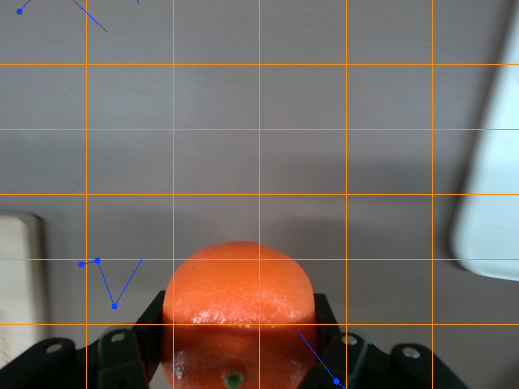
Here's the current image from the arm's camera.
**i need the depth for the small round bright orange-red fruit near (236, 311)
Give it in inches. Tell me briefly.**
Around 4.9 inches.

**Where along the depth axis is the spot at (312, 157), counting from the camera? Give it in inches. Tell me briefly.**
The depth is 10.2 inches.

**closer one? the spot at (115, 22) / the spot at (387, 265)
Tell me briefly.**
Looks like the spot at (115, 22).

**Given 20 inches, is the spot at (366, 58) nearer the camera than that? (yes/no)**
yes

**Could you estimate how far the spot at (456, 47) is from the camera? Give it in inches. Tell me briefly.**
Approximately 9.5 inches.

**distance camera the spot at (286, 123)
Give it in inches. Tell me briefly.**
It's about 10.0 inches away.

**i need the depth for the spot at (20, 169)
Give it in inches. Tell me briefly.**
10.3 inches from the camera.

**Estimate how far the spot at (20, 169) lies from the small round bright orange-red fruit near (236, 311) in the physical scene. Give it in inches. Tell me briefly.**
approx 9.7 inches

